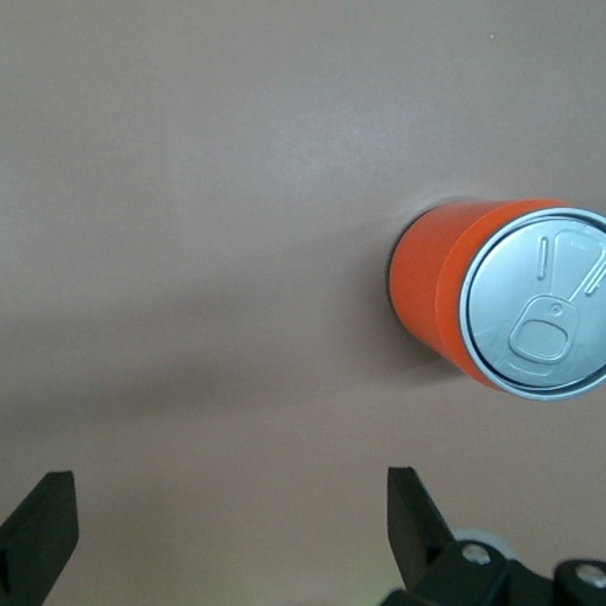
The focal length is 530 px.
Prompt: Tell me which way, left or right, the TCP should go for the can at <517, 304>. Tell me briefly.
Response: From what I can see, right.

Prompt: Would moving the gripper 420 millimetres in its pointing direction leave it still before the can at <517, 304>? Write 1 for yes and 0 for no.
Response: 0

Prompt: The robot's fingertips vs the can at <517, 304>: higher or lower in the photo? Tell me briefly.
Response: The robot's fingertips are lower in the photo.

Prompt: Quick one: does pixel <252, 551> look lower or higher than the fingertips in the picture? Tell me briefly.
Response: Pixel <252, 551> is lower in the picture.

